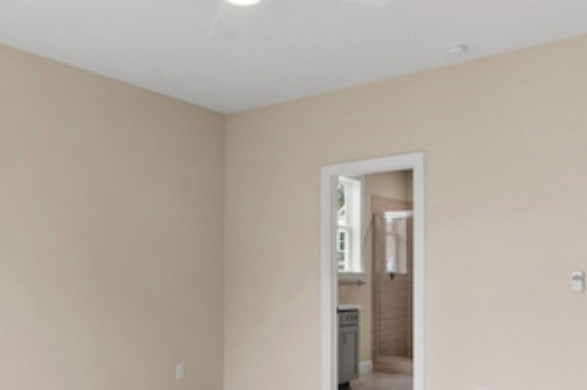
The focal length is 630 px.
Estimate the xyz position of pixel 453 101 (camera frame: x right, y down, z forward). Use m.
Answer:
(1.09, -0.63, 4.68)

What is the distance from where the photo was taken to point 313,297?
5164mm

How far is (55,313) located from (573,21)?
3.71 metres

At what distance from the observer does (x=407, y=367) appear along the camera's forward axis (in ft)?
25.8

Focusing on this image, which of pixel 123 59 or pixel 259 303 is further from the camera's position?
pixel 259 303

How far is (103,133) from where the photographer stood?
4715mm

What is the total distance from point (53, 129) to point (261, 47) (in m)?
1.53

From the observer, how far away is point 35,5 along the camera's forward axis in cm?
351

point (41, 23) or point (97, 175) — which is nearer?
point (41, 23)

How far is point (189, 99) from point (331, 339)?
232 cm

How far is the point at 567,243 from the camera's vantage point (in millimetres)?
4123

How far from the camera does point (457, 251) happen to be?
452 cm

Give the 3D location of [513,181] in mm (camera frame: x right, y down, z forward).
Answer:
(1421, -68, 4382)

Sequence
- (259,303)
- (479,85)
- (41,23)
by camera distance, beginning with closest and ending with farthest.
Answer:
1. (41,23)
2. (479,85)
3. (259,303)

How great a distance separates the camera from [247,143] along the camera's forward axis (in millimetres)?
5731

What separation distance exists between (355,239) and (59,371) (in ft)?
14.6

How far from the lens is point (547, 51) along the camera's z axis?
435cm

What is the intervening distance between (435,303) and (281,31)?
7.01 feet

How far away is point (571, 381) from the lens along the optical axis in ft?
13.1

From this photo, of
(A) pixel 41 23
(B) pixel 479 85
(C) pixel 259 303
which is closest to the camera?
(A) pixel 41 23

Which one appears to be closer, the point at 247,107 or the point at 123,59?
the point at 123,59

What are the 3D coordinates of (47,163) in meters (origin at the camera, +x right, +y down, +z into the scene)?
(-1.70, -0.22, 4.27)

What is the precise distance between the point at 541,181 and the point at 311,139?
183cm
